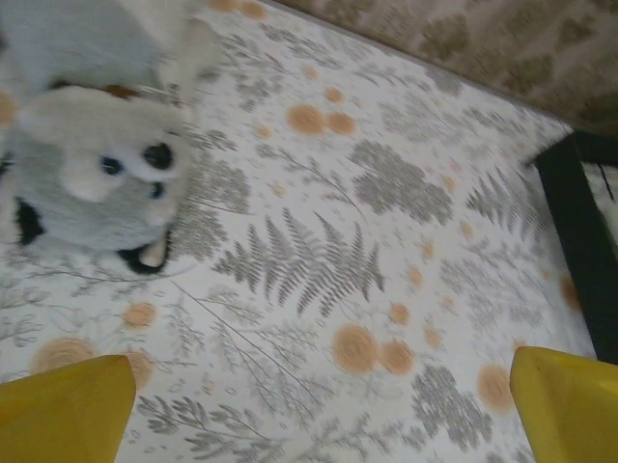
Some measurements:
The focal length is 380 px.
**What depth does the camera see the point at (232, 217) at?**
It's about 0.333 m away.

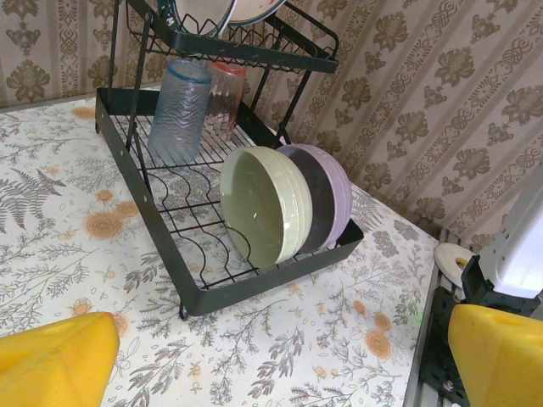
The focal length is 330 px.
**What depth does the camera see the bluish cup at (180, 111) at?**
It's about 0.491 m away.

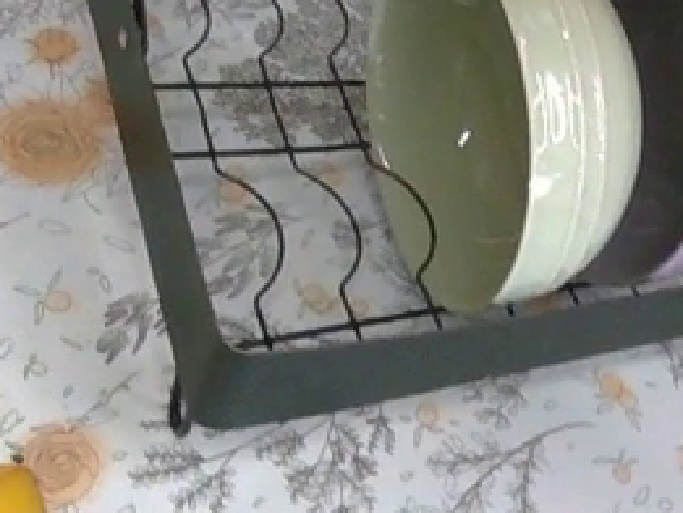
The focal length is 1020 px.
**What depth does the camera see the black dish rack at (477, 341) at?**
It's about 0.379 m away.

